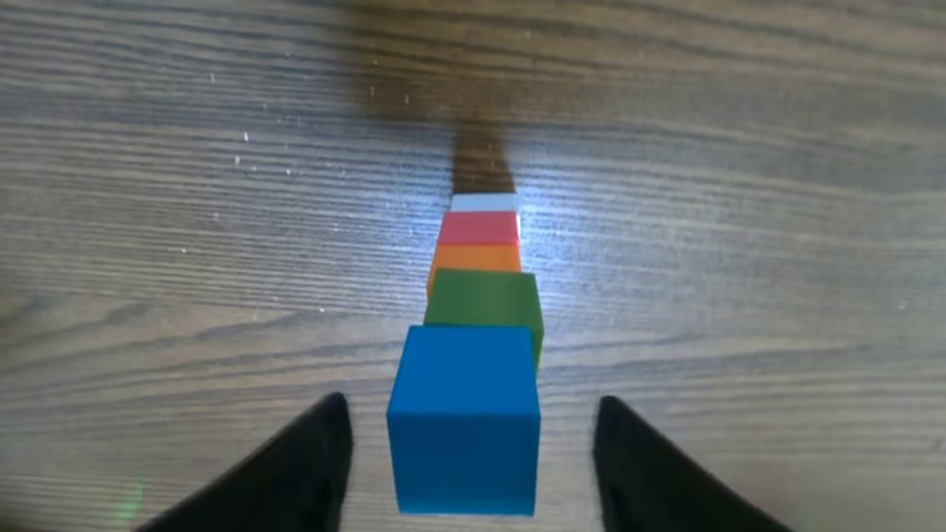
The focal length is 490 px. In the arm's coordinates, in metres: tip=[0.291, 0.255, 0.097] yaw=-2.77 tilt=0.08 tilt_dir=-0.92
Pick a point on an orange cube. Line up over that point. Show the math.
Orange cube: at (494, 257)
Where the gripper would land: (472, 419)
Offset right in the picture ~ 0.004 m
Offset up in the picture ~ 0.015 m
Picture right, in the arm's axes = (cos(yaw), sin(yaw)) = (cos(-2.77), sin(-2.77)) = (-0.932, -0.363)
Picture up, in the arm's axes = (-sin(yaw), cos(yaw)) = (0.363, -0.932)
Move = offset right * picture right + offset up * picture up = 0.004 * (-0.932, -0.363) + 0.015 * (0.363, -0.932) = (0.002, -0.015) m
Goal = tip + move = (0.291, 0.255) + (0.002, -0.015) = (0.293, 0.240) m
Distance to move = sqrt(0.002**2 + (-0.015)**2) = 0.015 m
Already lined up (within 0.02 m)? 0.015 < 0.02, so yes
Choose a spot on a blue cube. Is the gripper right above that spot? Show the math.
Blue cube: at (464, 418)
Where the gripper would land: (472, 419)
Offset right in the picture ~ -0.001 m
Offset up in the picture ~ 0.011 m
Picture right, in the arm's axes = (cos(yaw), sin(yaw)) = (cos(-2.77), sin(-2.77)) = (-0.932, -0.363)
Picture up, in the arm's axes = (-sin(yaw), cos(yaw)) = (0.363, -0.932)
Move = offset right * picture right + offset up * picture up = -0.001 * (-0.932, -0.363) + 0.011 * (0.363, -0.932) = (0.005, -0.010) m
Goal = tip + move = (0.291, 0.255) + (0.005, -0.010) = (0.296, 0.245) m
Distance to move = sqrt(0.005**2 + (-0.010)**2) = 0.011 m
Lined up (within 0.02 m)? 0.011 < 0.02, so yes
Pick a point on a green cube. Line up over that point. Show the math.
Green cube: at (478, 297)
Where the gripper would land: (472, 419)
Offset right in the picture ~ -0.001 m
Offset up in the picture ~ 0.015 m
Picture right, in the arm's axes = (cos(yaw), sin(yaw)) = (cos(-2.77), sin(-2.77)) = (-0.932, -0.363)
Picture up, in the arm's axes = (-sin(yaw), cos(yaw)) = (0.363, -0.932)
Move = offset right * picture right + offset up * picture up = -0.001 * (-0.932, -0.363) + 0.015 * (0.363, -0.932) = (0.006, -0.014) m
Goal = tip + move = (0.291, 0.255) + (0.006, -0.014) = (0.297, 0.241) m
Distance to move = sqrt(0.006**2 + (-0.014)**2) = 0.015 m
Already lined up (within 0.02 m)? 0.015 < 0.02, so yes
